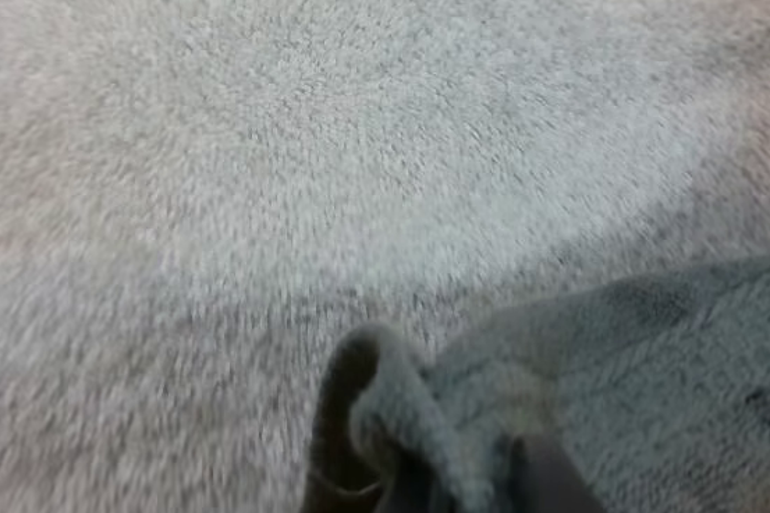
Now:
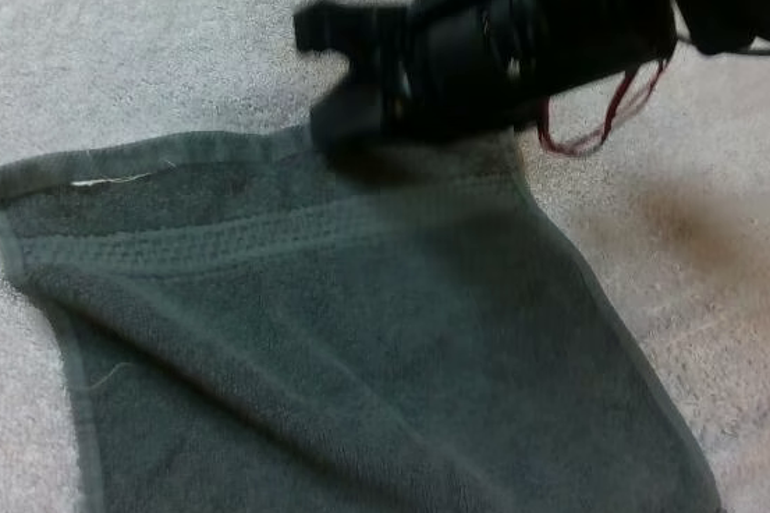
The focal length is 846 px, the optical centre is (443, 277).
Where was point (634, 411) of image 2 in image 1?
out of view
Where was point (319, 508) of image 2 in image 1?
out of view
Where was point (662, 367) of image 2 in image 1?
out of view
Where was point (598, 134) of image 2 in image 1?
out of view
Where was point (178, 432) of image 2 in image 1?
out of view
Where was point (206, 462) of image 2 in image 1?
out of view
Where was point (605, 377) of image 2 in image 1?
out of view
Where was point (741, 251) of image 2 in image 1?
out of view
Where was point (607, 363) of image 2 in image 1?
out of view
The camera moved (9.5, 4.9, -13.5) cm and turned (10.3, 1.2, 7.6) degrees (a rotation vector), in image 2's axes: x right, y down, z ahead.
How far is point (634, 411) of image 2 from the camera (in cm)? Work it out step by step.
In image 1: out of view, so can't triangulate
Estimated depth ≈ 35.0 cm
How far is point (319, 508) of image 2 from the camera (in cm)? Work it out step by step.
In image 1: out of view, so can't triangulate
Estimated depth ≈ 29.6 cm
